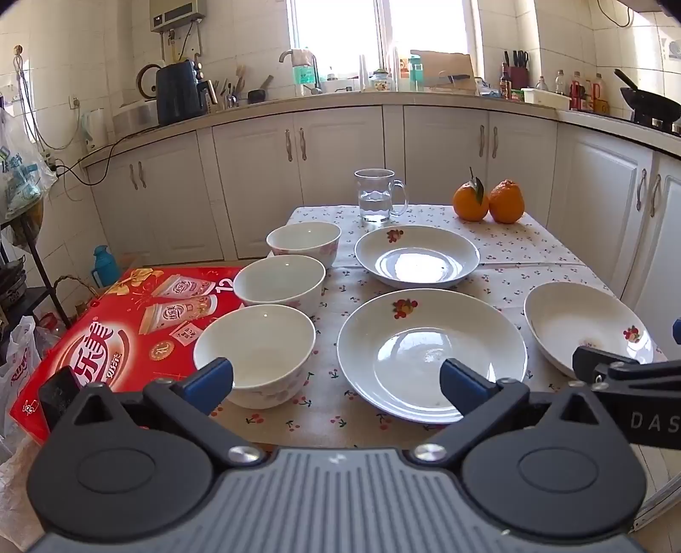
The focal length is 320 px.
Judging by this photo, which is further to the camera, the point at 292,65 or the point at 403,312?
the point at 292,65

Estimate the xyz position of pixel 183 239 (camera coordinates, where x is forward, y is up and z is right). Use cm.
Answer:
(151.6, 24.2, -80.4)

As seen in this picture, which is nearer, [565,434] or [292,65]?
[565,434]

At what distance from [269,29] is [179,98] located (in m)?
0.70

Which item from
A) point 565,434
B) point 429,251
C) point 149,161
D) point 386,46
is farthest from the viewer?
point 386,46

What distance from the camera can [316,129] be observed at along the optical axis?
120.8 centimetres

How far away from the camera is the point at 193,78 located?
1.14m

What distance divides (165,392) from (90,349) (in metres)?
0.45

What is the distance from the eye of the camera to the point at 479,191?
1.859 ft

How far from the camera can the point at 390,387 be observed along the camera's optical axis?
0.28 metres

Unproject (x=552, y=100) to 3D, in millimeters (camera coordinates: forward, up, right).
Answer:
(1026, 859, 999)

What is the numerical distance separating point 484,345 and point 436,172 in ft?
3.79

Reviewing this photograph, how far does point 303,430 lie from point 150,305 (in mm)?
380

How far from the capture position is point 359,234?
58.3 cm

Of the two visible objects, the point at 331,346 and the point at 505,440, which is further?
the point at 331,346

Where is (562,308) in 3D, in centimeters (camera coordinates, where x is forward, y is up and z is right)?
(33.0, -2.9, 28.8)

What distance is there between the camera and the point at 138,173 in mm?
1312

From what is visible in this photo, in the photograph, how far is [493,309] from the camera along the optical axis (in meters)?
0.31

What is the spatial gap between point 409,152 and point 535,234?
0.83 m

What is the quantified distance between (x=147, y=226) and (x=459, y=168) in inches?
62.76

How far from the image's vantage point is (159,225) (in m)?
1.47

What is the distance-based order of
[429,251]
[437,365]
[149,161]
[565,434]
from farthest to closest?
[149,161] > [429,251] > [437,365] > [565,434]

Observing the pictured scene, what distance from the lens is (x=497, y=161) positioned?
121.1cm
